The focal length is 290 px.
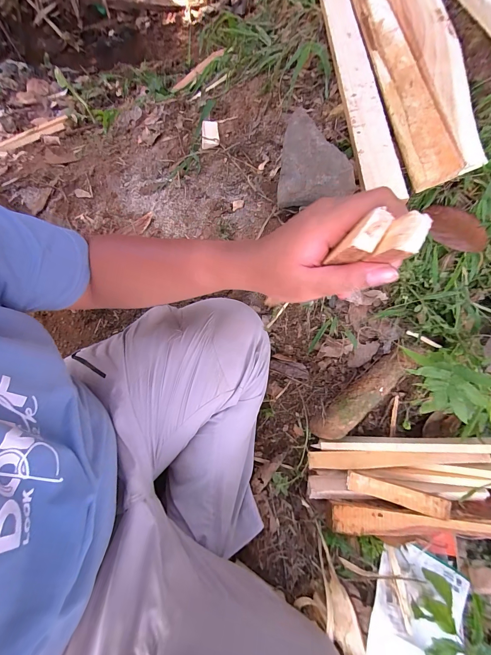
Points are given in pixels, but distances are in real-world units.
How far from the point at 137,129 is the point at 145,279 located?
2.108ft

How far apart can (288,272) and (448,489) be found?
0.549m

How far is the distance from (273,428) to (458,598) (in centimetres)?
39.7

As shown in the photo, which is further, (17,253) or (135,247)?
(135,247)

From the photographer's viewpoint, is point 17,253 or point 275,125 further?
point 275,125

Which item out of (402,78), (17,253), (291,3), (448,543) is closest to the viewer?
(17,253)

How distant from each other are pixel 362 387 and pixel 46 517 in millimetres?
446

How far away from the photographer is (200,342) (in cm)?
42.9

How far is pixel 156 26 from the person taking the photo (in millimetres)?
1874

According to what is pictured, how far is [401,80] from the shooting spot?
482mm

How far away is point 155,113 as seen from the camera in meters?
0.730

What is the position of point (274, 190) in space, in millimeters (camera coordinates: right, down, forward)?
(54, -271, 559)

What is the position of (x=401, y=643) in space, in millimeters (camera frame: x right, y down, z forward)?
(250, 511, 499)

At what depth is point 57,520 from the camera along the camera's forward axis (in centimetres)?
26.1

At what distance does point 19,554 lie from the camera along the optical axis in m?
0.220

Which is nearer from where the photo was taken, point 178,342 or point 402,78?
point 178,342

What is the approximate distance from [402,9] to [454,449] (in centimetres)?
79.5

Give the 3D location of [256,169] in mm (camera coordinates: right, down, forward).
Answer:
(19, -315, 560)

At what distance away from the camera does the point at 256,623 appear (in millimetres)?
387

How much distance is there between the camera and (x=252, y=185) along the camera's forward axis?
0.558 meters

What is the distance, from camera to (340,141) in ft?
1.755

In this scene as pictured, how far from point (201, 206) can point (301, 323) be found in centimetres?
31.2

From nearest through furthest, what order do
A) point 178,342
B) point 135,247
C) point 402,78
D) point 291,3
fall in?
point 135,247 < point 178,342 < point 402,78 < point 291,3
